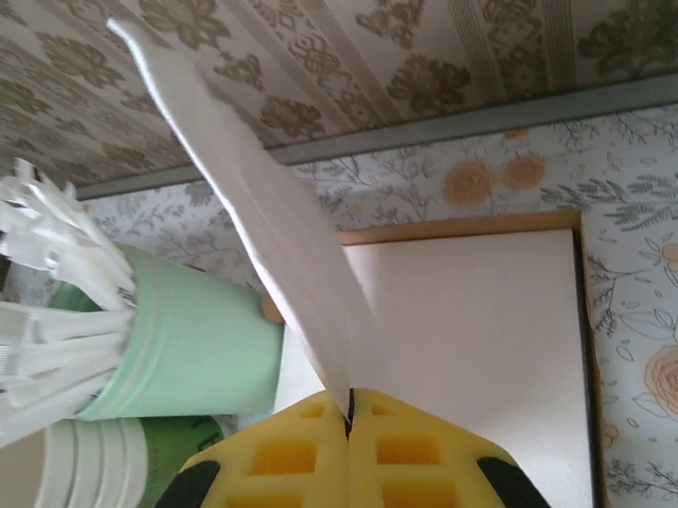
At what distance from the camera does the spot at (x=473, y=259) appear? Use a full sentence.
In camera coordinates, the spot at (x=473, y=259) has a depth of 10.0 inches.
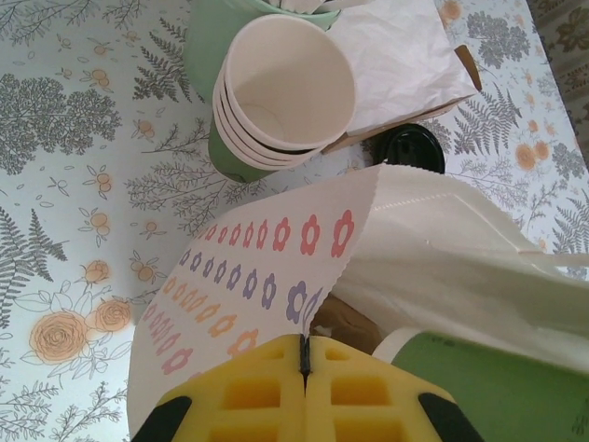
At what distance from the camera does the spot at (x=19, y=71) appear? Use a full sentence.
In camera coordinates, the spot at (x=19, y=71) has a depth of 12.1 inches.
